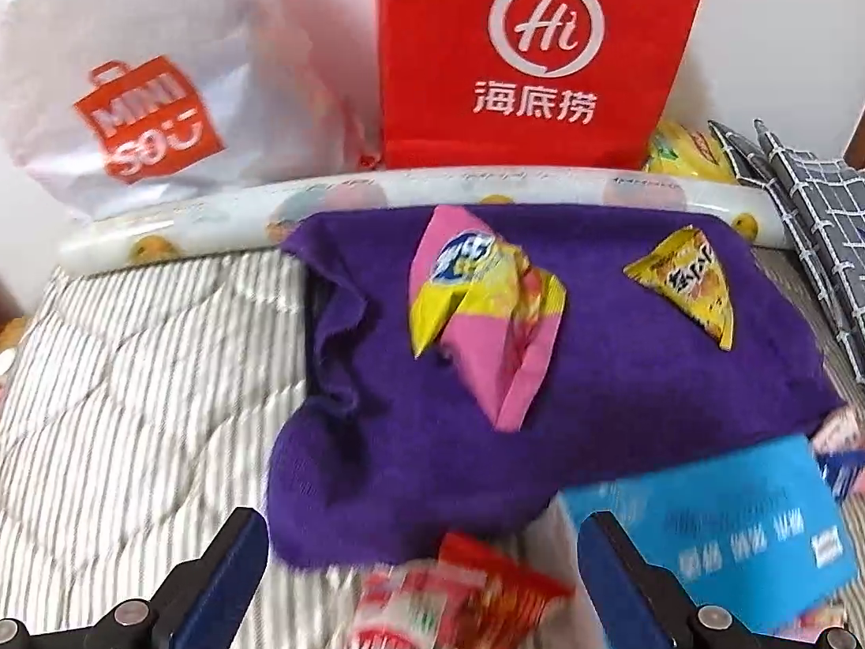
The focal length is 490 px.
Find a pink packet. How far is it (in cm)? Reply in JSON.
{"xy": [484, 309], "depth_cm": 22.9}
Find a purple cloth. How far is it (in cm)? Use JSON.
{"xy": [571, 403], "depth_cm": 26.8}
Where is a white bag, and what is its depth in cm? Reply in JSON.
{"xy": [128, 71], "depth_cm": 21.2}
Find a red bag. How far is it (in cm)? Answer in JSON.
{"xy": [530, 26], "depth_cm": 26.5}
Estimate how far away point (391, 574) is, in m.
0.20
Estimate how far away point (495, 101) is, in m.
0.32
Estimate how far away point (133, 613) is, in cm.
6.7
